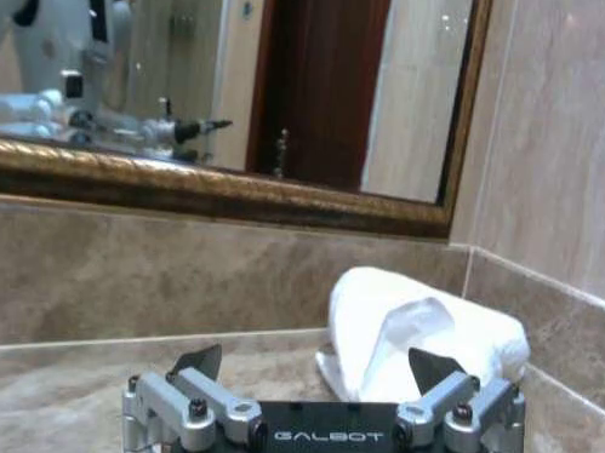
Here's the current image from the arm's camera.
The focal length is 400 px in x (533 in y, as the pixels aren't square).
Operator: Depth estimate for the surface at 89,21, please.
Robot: 105.8 cm
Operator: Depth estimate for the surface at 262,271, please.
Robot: 57.7 cm
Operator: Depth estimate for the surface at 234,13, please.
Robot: 188.3 cm
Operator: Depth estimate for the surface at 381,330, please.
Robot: 45.2 cm
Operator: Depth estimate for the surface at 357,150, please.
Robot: 116.3 cm
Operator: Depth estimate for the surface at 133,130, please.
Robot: 103.8 cm
